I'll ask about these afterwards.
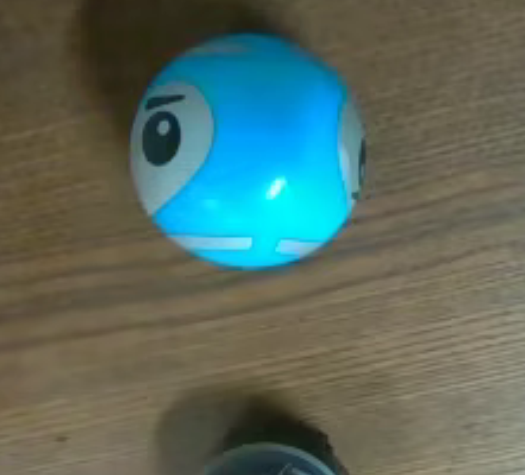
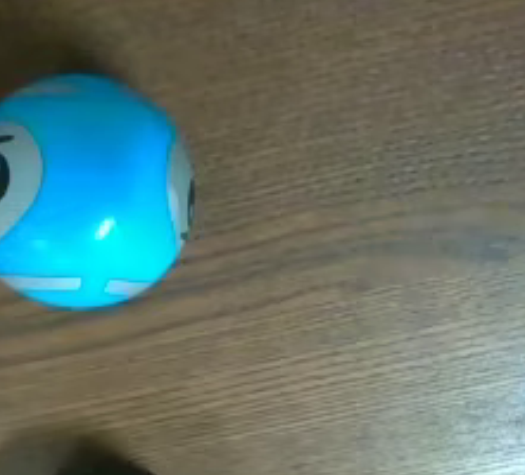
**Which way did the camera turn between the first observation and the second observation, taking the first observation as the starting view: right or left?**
Right.

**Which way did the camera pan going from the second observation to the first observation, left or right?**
Left.

